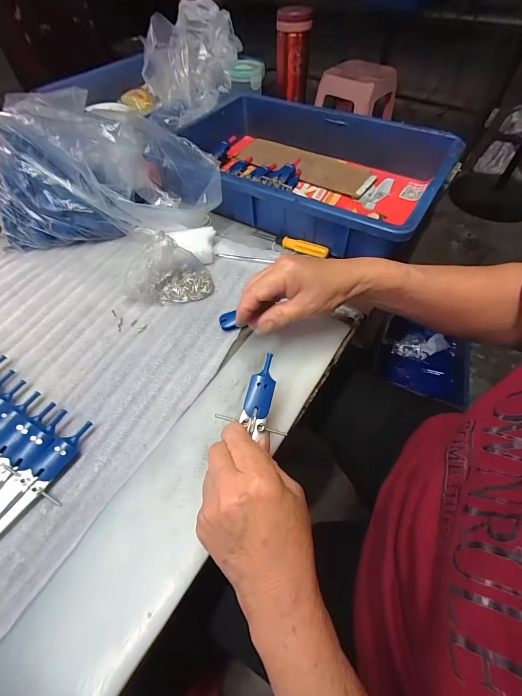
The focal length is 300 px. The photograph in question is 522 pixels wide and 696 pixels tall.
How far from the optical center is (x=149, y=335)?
0.357 meters

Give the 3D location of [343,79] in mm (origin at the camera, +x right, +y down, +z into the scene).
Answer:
(395, -1286, 1433)

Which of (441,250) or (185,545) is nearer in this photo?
(185,545)

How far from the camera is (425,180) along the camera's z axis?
1.729 feet

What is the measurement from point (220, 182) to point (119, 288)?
7.93 inches

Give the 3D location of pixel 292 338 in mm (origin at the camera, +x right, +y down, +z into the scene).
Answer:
(37, -11, 349)

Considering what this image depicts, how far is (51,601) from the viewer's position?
0.214 meters

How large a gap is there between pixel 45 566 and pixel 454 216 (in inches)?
82.30

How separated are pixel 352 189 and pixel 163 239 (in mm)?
346

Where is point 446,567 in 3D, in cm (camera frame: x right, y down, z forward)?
(11.7, 13.8, 18.9)

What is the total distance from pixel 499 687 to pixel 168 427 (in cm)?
26.3

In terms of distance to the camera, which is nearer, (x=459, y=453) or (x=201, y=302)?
(x=459, y=453)

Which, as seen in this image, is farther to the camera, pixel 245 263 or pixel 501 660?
pixel 245 263

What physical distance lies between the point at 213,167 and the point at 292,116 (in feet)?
0.882

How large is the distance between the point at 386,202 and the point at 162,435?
1.665ft

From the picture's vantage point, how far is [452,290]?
0.283 meters

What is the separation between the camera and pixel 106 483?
263 millimetres

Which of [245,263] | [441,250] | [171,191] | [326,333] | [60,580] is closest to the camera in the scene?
[60,580]

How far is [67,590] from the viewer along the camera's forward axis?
21.7cm

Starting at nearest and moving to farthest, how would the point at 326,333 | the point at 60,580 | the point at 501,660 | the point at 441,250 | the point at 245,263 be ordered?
the point at 501,660 < the point at 60,580 < the point at 326,333 < the point at 245,263 < the point at 441,250

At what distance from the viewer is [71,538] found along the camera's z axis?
0.238 m

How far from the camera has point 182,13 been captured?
2.067ft

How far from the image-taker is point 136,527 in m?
0.238
